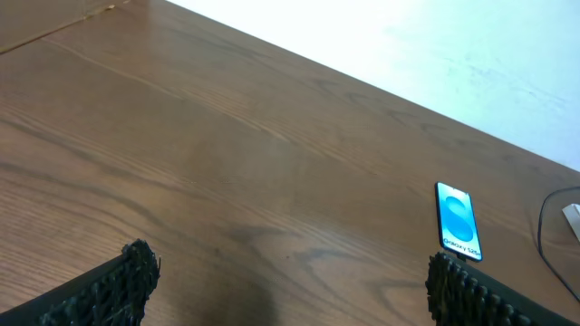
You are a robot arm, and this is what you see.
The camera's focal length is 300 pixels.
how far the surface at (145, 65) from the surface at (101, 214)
As the crow flies, the surface at (145, 65) to the surface at (101, 214) is 334 mm.
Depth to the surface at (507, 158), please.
In this image, the depth of the surface at (507, 158) is roughly 762 mm.
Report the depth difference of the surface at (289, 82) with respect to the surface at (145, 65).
The camera's distance to the surface at (289, 82) is greater than its distance to the surface at (145, 65) by 107 mm.
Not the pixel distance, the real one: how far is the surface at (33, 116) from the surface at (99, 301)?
In the real scene, the surface at (33, 116) and the surface at (99, 301) are separated by 497 mm, point to point.
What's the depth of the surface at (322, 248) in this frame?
The range from the camera to the surface at (322, 248) is 429 mm.
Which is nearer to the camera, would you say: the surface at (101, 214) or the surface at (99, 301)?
In this photo, of the surface at (101, 214) and the surface at (99, 301), the one closer to the camera is the surface at (99, 301).
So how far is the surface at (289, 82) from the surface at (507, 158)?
The vector from the surface at (289, 82) to the surface at (507, 158) has a length of 600 mm.
